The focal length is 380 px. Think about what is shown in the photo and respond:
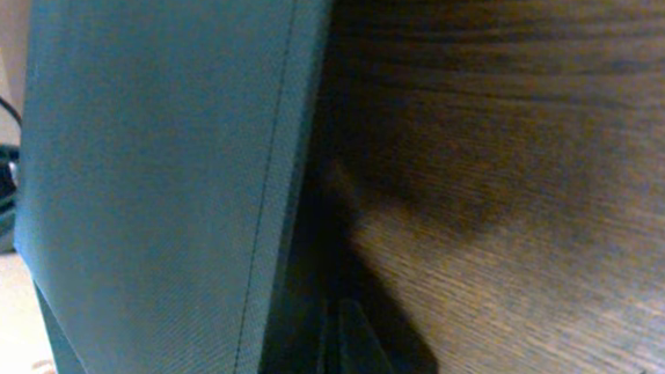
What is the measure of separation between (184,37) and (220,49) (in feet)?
0.058

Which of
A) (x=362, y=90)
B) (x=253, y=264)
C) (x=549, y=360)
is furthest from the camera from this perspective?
(x=362, y=90)

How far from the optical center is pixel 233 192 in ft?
0.285

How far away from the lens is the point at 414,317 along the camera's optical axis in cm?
13.4

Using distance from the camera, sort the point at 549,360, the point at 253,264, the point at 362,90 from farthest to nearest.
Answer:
the point at 362,90 > the point at 549,360 > the point at 253,264

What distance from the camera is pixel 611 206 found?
0.286 feet

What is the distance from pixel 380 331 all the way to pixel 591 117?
10.3 cm

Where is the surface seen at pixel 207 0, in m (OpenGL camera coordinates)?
(-0.031, 0.047, -0.094)

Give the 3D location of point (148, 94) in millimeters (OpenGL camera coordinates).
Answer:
(-56, 28, -113)

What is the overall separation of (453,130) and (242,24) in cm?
6.5

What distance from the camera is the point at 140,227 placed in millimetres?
115

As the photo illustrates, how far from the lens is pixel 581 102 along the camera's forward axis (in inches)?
3.43

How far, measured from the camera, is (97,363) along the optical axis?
13.6 centimetres

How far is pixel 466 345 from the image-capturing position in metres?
0.121

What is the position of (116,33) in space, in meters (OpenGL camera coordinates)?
(-0.074, 0.053, -0.128)

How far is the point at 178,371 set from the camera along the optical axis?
0.333ft

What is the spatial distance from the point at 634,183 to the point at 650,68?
0.025 meters

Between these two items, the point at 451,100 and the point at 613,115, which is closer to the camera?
the point at 613,115

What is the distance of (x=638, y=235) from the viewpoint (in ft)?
0.277

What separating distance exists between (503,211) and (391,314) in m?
0.060
